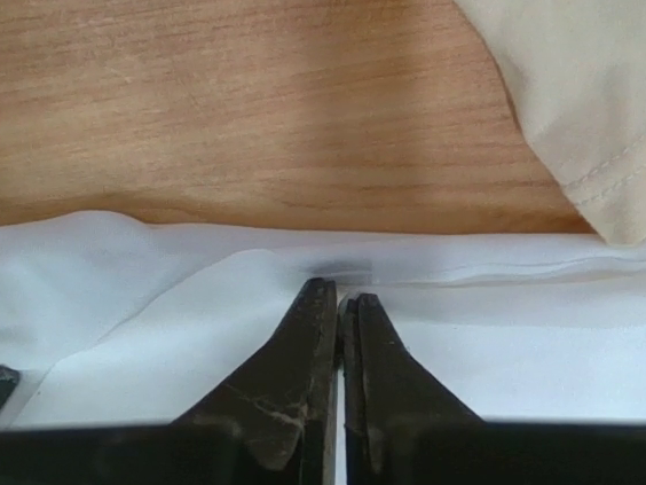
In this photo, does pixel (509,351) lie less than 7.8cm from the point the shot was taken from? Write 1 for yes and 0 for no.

0

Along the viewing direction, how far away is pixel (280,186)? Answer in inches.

Approximately 5.9in.

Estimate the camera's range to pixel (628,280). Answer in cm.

The depth is 15.5cm.

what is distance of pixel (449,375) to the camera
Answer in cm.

It's 17.1cm away.

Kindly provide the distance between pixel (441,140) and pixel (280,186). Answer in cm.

Somewhere around 3.4cm.

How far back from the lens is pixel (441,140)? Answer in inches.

Estimated at 5.7in.

